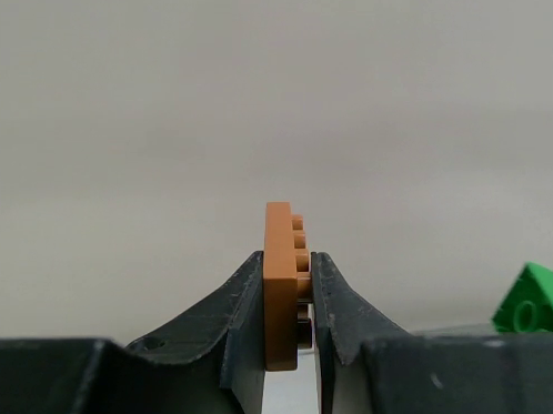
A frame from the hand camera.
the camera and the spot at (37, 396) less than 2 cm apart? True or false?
False
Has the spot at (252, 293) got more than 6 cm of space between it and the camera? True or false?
True
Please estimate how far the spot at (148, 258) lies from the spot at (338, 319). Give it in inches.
Approx. 16.4 in
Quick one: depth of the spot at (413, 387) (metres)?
Approx. 0.030 m
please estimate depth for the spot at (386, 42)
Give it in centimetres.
Approx. 39.1 cm
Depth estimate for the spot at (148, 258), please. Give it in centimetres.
Approx. 47.3 cm
